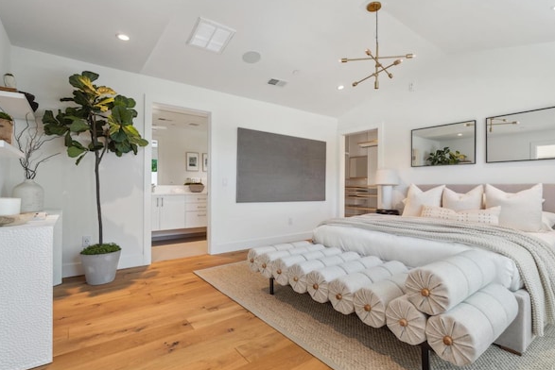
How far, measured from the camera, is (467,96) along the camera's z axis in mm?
3783

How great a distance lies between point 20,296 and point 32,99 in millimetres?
2038

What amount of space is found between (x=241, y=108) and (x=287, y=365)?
363 cm

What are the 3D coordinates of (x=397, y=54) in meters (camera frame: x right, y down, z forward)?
(1.69, -1.84, 3.76)

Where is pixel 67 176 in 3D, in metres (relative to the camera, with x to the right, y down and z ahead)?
(-2.35, -0.09, 3.09)

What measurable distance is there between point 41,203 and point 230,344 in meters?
2.31

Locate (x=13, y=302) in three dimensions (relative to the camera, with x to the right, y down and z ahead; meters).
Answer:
(-1.44, 0.64, 1.52)

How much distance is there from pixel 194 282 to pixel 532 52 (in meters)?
4.80

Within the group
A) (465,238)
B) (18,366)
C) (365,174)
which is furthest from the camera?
(365,174)

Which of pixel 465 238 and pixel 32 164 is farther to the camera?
pixel 32 164

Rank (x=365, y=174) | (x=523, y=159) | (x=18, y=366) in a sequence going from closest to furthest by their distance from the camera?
(x=18, y=366) → (x=523, y=159) → (x=365, y=174)

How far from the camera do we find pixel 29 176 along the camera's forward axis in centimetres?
281

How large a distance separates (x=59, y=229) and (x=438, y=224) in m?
3.80

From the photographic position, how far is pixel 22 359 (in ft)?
5.08

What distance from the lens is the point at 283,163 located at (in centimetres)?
481

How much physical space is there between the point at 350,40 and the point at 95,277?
397 centimetres

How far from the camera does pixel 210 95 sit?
13.2 feet

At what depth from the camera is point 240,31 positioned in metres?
3.01

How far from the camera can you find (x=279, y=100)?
15.1ft

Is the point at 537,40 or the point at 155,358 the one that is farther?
the point at 537,40

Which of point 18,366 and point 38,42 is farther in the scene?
point 38,42

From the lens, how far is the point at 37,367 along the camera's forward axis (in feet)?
5.18

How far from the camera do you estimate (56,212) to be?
269 cm
